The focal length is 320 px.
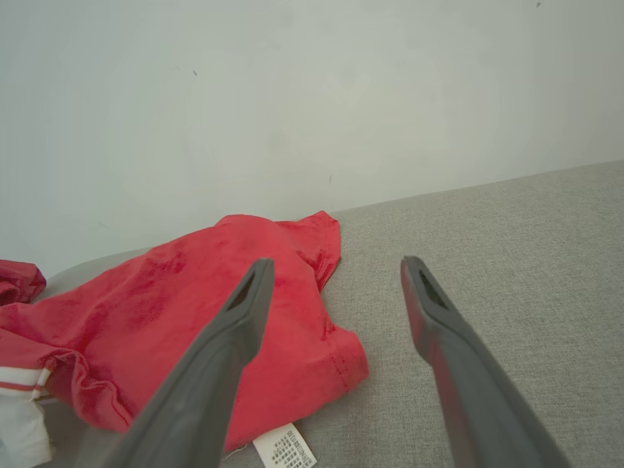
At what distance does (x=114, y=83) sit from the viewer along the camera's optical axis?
65.8 centimetres

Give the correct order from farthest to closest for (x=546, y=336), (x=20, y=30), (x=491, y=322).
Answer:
(x=20, y=30) > (x=491, y=322) > (x=546, y=336)

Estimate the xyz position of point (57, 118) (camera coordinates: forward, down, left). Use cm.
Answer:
(71.9, -23.8, 52.5)

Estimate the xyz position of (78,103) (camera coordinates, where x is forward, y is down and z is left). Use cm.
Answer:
(69.3, -26.0, 46.3)

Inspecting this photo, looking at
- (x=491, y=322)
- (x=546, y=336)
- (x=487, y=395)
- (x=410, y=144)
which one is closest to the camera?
(x=487, y=395)

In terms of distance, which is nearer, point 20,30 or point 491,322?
point 491,322

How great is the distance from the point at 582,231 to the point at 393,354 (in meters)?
0.208

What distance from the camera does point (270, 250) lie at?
0.312 m

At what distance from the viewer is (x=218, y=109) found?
635mm

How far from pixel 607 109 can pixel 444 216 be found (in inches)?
15.97

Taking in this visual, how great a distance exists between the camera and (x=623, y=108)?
468mm

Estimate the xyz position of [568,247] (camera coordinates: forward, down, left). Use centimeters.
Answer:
(24.1, 1.1, -21.5)

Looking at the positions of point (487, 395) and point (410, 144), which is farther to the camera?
point (410, 144)

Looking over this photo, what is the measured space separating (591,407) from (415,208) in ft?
0.930

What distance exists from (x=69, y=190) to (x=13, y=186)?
159 mm

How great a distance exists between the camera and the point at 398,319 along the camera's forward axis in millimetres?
232

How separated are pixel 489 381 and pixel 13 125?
1.004m

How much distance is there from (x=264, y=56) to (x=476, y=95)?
367mm

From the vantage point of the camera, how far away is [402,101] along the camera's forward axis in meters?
0.553

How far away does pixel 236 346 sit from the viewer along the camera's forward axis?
8.1cm

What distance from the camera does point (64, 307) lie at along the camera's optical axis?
27.6 cm

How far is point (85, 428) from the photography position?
0.795ft

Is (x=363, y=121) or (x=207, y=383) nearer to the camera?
(x=207, y=383)
